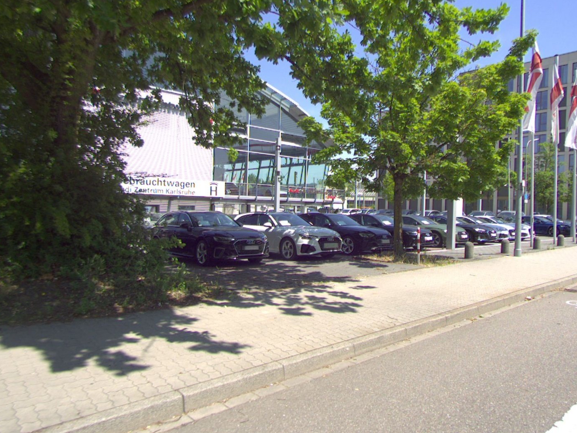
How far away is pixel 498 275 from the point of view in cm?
917

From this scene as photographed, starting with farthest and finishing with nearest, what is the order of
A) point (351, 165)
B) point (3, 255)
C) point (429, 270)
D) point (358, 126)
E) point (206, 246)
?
point (351, 165)
point (206, 246)
point (429, 270)
point (358, 126)
point (3, 255)

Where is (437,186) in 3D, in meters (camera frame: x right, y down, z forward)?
(4.74, -0.92, 13.13)

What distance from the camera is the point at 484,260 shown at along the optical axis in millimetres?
11602

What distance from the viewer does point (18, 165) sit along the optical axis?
5.16m

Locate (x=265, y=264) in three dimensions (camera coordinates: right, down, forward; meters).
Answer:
(-0.58, 1.17, 10.26)

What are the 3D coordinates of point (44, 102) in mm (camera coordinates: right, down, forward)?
(-3809, -1715, 6349)

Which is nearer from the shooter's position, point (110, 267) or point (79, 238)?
point (79, 238)

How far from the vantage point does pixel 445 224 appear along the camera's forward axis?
57.7 ft

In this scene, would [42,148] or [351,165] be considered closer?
[42,148]

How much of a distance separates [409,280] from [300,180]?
1166 inches

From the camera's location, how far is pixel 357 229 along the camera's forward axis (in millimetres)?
13689

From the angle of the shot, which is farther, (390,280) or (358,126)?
(358,126)

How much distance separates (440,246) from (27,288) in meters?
15.7

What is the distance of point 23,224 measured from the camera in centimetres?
549

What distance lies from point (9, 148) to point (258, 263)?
251 inches

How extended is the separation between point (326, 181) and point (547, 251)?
8.62 m

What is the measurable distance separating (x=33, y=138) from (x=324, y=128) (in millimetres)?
8306

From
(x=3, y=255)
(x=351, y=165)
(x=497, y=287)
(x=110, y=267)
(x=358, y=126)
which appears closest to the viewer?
(x=3, y=255)

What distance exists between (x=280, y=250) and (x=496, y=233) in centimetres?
1204

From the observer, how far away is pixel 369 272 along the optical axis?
8.93m

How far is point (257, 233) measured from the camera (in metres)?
10.5

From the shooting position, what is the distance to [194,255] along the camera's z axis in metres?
10.6
